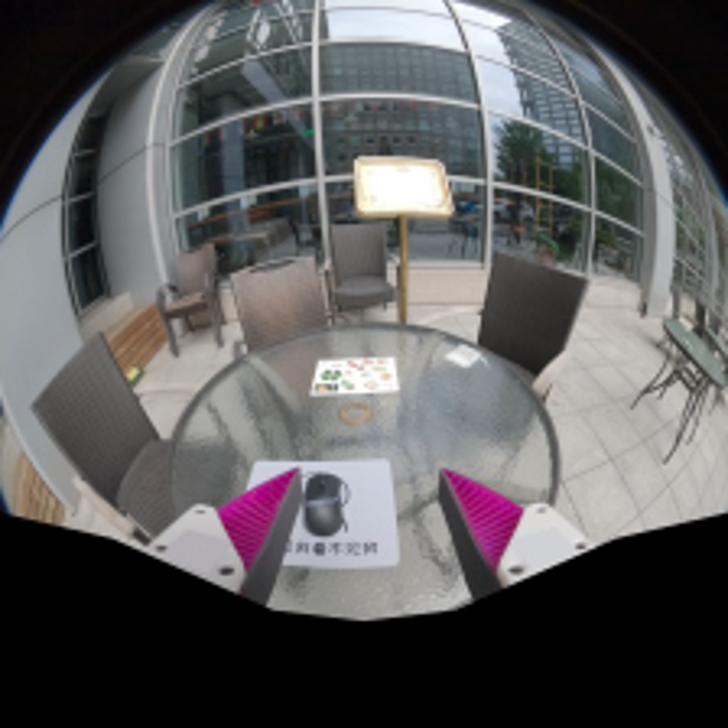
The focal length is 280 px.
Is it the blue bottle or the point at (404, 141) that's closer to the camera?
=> No blue bottle in this image.
Is the white sheet at (372, 511) out past 3 feet from the camera? (yes/no)
=> No.
